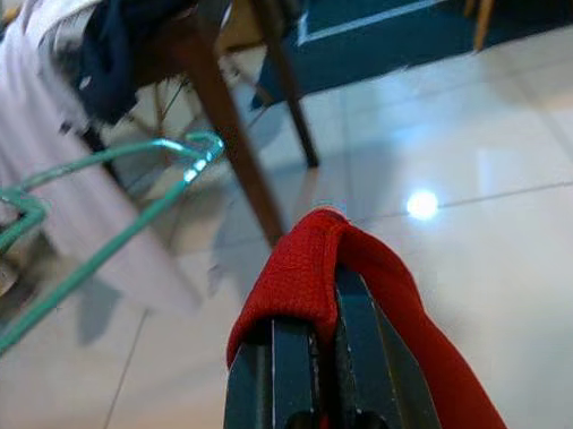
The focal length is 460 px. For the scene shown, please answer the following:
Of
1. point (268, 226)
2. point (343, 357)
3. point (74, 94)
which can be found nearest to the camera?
point (343, 357)

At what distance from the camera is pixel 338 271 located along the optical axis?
0.09 m

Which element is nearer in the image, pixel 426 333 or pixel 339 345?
pixel 339 345

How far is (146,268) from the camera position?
77.8 cm

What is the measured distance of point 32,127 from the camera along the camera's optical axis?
0.60 metres

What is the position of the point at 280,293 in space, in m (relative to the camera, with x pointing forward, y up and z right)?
(0.078, -0.013, -0.001)

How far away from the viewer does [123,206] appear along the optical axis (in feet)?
2.28

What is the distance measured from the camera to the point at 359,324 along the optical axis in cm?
7.5

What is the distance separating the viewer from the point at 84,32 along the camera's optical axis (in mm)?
535

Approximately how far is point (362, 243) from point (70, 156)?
613 millimetres

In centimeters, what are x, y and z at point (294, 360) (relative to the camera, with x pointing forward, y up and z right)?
(7.0, -2.2, 0.1)

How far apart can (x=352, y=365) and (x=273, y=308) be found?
0.61 inches

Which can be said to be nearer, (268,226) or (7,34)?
(7,34)

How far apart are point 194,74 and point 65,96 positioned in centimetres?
16.7

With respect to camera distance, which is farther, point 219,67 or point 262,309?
point 219,67

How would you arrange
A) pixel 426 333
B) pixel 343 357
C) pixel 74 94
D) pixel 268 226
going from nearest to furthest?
1. pixel 343 357
2. pixel 426 333
3. pixel 74 94
4. pixel 268 226

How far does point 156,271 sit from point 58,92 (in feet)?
1.13

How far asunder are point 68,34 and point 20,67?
8.1 cm

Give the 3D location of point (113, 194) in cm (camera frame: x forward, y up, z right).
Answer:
(67.9, 3.0, -25.7)

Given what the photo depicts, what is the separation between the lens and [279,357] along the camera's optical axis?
0.229ft

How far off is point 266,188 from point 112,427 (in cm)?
67.8

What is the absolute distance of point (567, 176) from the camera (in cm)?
112.3

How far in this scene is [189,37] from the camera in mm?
590
